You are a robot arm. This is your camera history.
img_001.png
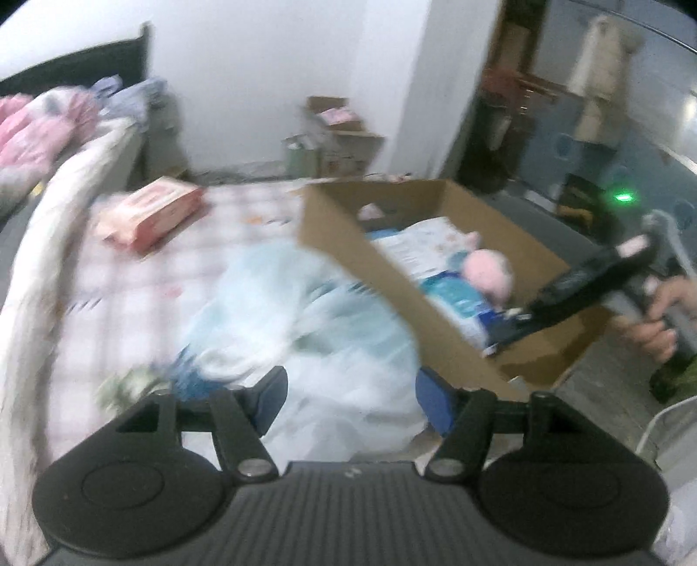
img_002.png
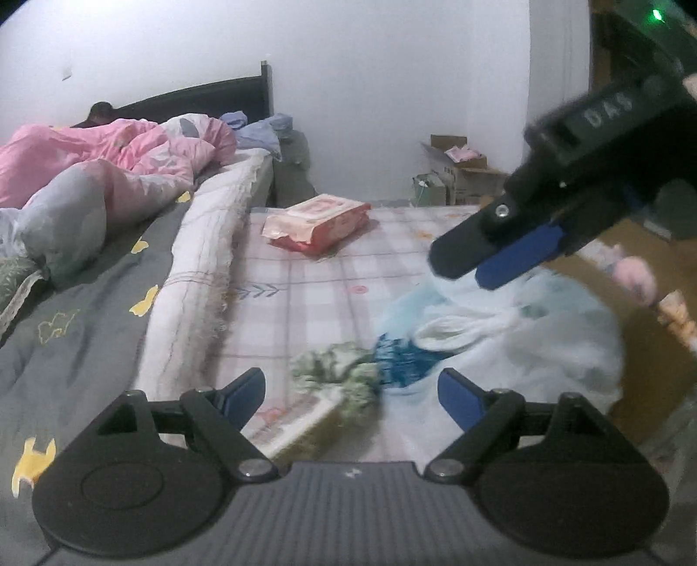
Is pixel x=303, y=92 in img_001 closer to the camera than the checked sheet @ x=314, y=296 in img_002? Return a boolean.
False
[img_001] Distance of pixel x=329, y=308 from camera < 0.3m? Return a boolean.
True
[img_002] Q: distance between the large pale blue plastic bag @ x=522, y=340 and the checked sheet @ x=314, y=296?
0.269m.
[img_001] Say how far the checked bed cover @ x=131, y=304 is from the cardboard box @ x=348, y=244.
0.281m.
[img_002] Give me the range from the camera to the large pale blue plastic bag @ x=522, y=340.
0.211m.
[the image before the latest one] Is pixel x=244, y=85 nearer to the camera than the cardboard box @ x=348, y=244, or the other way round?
The cardboard box @ x=348, y=244.
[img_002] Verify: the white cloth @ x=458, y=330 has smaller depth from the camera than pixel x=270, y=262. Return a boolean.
True
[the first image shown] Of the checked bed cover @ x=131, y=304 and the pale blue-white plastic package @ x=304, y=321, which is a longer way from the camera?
The checked bed cover.
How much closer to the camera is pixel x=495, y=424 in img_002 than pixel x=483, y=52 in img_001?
1.086m.
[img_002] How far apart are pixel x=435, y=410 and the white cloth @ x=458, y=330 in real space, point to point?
0.070m.
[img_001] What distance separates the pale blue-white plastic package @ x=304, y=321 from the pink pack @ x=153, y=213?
0.347m.
